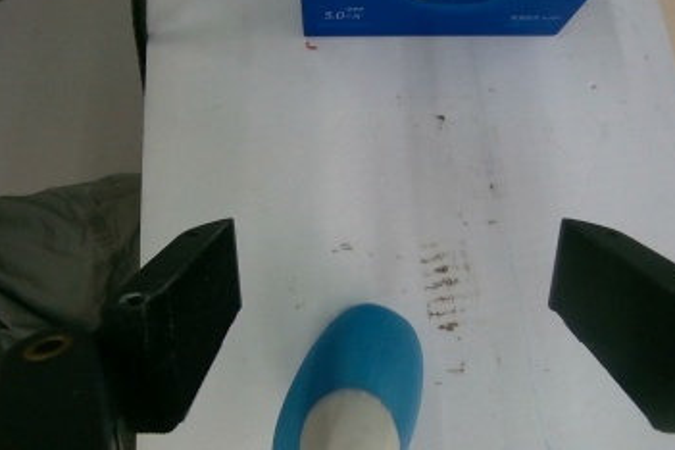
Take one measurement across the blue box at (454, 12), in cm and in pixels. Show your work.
Real size ≈ 24.1 cm
Endpoints: (302, 12), (574, 12)
Size in the image = 574 - 302 = 272 px
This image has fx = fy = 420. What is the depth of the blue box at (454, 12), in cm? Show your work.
Depth = focal length · real size / size in the image = 420 · 24.1 / 272 = 37.2 cm
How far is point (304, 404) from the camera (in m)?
0.15
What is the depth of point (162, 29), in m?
0.37
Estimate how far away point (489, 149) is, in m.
0.37
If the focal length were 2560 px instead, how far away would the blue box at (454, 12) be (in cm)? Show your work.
Depth = focal length · real size / size in the image = 2560 · 24.1 / 272 = 226.8 cm
